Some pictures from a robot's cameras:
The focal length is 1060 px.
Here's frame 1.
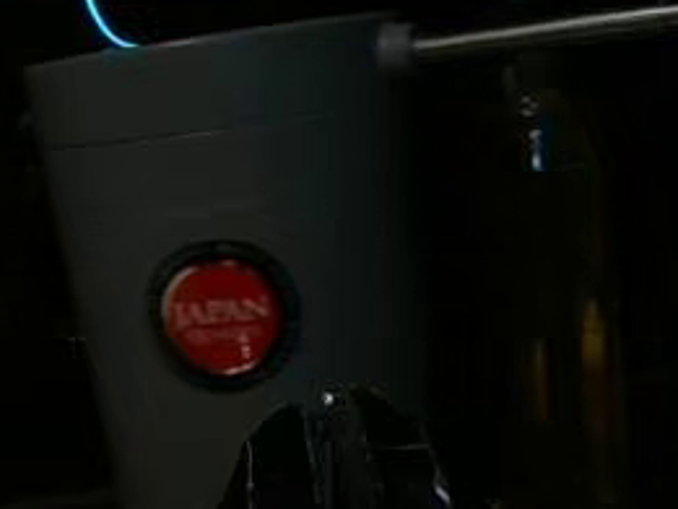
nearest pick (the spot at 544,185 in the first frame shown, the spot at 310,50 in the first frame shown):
The spot at 310,50 in the first frame shown.
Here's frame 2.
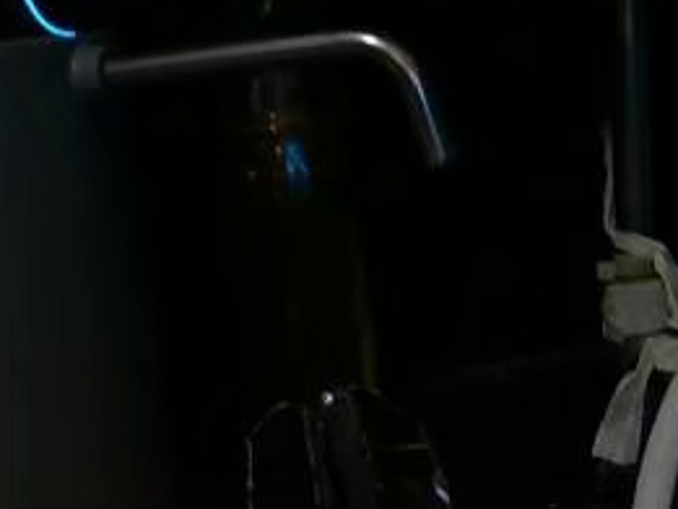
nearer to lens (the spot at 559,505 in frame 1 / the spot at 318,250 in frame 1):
The spot at 318,250 in frame 1.
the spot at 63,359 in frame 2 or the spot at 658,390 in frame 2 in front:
The spot at 63,359 in frame 2.
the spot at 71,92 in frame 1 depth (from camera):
0.32 m.
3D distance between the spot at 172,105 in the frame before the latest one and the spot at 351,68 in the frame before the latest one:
0.06 m.
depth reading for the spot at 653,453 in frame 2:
0.34 m.
